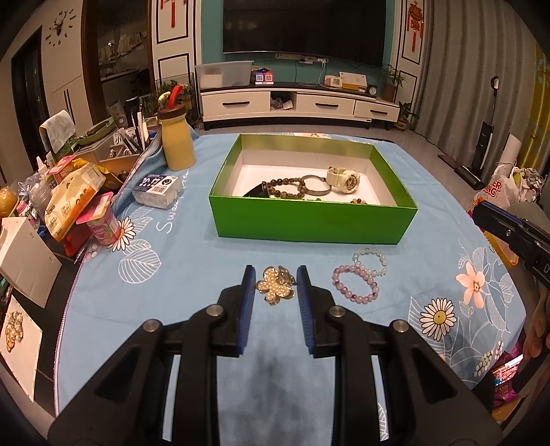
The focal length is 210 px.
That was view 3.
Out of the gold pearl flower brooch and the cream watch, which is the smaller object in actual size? gold pearl flower brooch
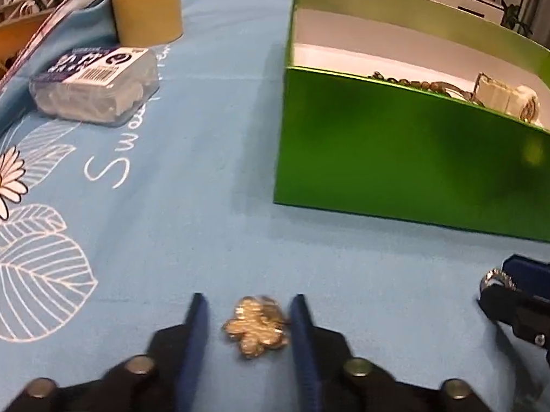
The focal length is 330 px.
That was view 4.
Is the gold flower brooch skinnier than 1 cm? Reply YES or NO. NO
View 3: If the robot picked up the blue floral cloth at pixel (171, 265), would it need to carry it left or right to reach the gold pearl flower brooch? right
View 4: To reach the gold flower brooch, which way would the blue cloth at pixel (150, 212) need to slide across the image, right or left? right
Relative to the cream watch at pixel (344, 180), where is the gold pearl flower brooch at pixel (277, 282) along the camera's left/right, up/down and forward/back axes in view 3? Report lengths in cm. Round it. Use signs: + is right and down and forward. (-12, +10, -23)
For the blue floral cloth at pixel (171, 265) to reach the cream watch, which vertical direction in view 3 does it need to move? up
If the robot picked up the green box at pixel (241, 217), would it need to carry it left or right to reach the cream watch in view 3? right
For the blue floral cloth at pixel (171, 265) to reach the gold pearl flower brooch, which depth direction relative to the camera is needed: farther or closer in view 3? closer
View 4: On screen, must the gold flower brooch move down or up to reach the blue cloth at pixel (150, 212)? up
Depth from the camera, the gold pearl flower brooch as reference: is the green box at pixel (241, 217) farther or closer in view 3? farther
